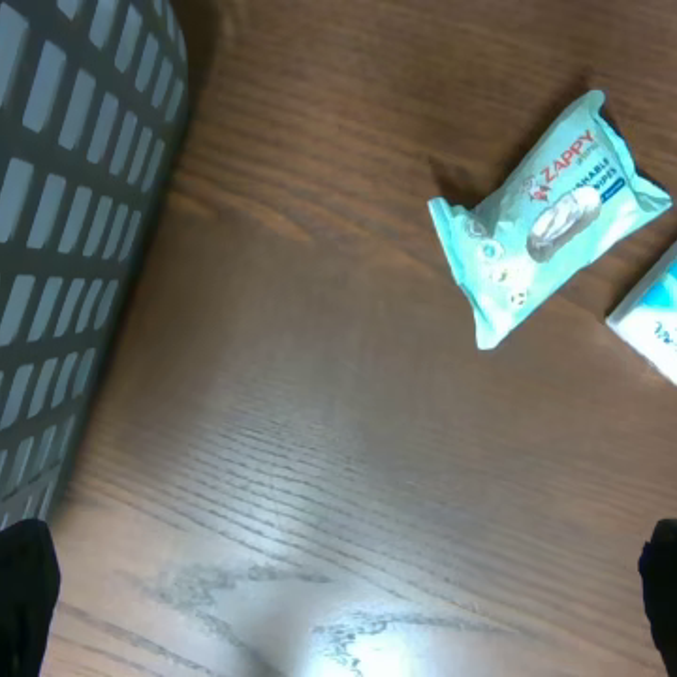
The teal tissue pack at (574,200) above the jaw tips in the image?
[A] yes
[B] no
[A] yes
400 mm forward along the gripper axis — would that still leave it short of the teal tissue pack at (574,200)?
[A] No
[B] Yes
[A] No
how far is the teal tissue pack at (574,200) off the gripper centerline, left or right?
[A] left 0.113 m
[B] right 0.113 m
[B] right 0.113 m
